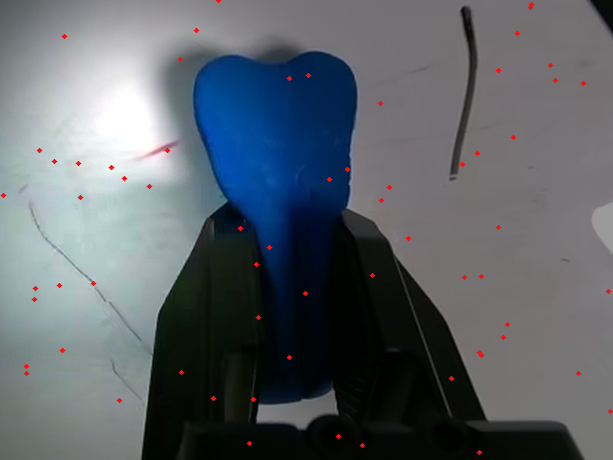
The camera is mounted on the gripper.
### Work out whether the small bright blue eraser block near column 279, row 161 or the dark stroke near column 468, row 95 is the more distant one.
The dark stroke.

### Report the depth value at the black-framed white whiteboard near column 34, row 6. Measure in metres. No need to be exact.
0.13 m.

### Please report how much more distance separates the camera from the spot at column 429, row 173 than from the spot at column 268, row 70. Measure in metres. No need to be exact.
0.03 m.

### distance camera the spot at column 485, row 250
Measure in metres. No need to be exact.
0.15 m.

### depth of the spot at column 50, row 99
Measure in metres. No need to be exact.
0.14 m.

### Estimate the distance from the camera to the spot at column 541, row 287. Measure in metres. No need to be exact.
0.16 m.

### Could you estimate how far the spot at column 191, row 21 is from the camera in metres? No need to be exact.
0.14 m.

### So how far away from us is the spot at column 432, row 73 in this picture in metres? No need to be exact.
0.14 m.

